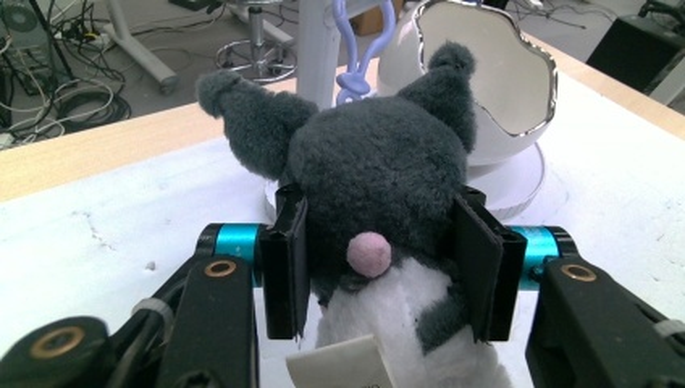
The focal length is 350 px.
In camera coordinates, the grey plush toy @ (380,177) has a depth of 85 millimetres.
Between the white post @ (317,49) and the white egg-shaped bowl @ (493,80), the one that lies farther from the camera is the white egg-shaped bowl.
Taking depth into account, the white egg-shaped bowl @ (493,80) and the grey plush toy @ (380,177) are 257 millimetres apart.
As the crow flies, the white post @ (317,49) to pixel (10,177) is 255 millimetres.
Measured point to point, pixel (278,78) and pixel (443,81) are 1375 millimetres apart.
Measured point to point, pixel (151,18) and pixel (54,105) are 739 millimetres apart.
